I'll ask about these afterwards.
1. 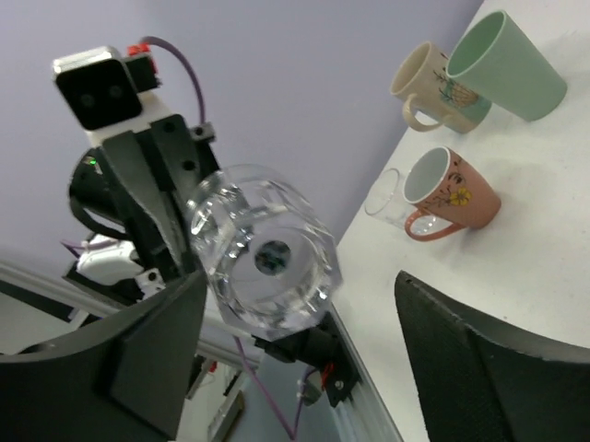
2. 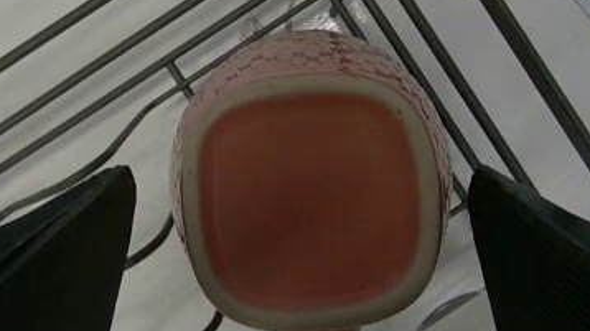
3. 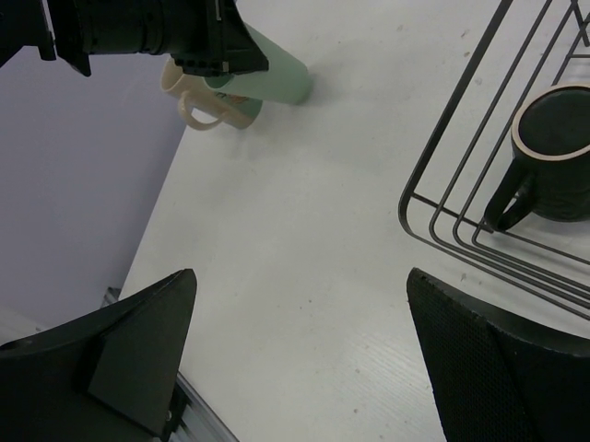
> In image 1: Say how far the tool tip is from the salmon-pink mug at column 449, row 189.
about 320 mm
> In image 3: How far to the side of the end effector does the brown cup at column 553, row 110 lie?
147 mm right
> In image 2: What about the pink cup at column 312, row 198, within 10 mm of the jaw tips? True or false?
false
